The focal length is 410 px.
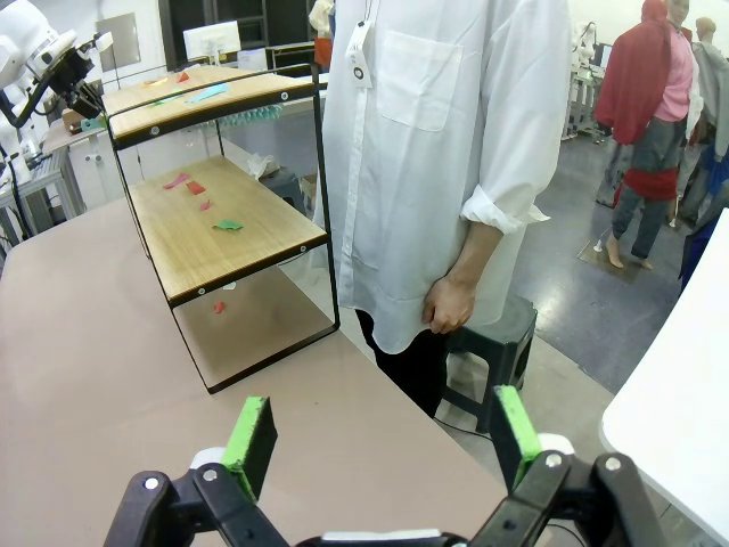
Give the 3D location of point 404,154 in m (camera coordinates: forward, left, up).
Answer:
(0.567, -0.056, 0.182)

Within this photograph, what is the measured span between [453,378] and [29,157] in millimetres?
2900

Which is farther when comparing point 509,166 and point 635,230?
point 635,230

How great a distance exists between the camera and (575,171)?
124.63 inches

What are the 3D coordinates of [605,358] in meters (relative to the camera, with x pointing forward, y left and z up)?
(1.547, -1.032, -0.328)

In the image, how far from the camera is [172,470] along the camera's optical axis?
1.342 feet

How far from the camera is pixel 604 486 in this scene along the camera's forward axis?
0.079 m

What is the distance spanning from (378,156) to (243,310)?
32.1cm

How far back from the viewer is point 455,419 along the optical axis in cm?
137.7

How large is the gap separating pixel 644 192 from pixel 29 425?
2.504m

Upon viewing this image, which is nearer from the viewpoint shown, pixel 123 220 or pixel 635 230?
pixel 123 220

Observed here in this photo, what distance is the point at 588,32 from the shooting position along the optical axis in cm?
325.3

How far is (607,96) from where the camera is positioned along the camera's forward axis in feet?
5.615

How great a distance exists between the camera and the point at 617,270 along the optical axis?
2030mm

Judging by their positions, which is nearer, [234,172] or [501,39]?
[501,39]

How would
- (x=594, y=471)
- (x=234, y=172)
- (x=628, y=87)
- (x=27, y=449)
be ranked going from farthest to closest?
1. (x=628, y=87)
2. (x=234, y=172)
3. (x=27, y=449)
4. (x=594, y=471)

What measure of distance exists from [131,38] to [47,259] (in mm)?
5873

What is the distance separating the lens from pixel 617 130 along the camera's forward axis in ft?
5.639

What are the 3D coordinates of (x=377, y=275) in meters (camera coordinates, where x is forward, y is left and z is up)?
(0.716, -0.020, 0.012)

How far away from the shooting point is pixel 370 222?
2.235ft

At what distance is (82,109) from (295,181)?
5.519 ft

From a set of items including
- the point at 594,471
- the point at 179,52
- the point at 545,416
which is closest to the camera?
the point at 594,471

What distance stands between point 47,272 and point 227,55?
16.643 ft
